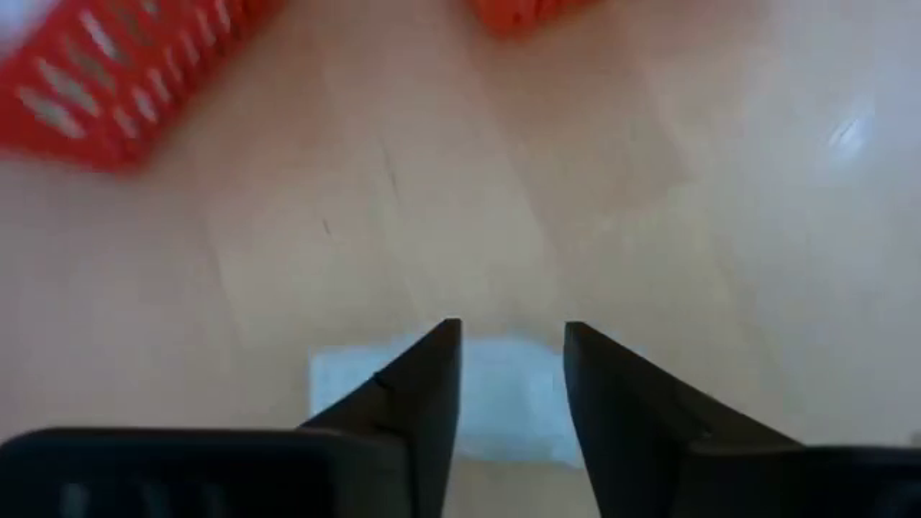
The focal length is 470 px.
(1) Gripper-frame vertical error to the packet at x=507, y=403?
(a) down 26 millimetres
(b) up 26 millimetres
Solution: (a) down 26 millimetres
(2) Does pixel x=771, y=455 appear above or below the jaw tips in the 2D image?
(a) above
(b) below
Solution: (b) below
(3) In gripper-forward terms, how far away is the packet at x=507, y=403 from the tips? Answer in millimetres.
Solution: 12 millimetres.
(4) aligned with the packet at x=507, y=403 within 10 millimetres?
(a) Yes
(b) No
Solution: (b) No
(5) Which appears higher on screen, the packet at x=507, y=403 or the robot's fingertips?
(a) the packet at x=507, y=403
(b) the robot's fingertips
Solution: (b) the robot's fingertips
